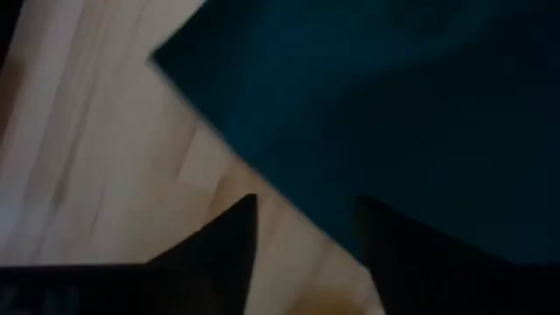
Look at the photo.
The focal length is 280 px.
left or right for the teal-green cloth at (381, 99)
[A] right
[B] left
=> [A] right
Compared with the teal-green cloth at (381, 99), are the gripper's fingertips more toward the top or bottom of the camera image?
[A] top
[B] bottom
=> [B] bottom
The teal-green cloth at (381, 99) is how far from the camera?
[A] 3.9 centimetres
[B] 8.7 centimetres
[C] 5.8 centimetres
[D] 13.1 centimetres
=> [D] 13.1 centimetres
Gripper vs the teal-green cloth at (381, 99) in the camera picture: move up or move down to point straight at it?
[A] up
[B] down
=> [A] up
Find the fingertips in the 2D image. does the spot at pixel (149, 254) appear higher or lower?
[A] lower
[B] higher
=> [A] lower
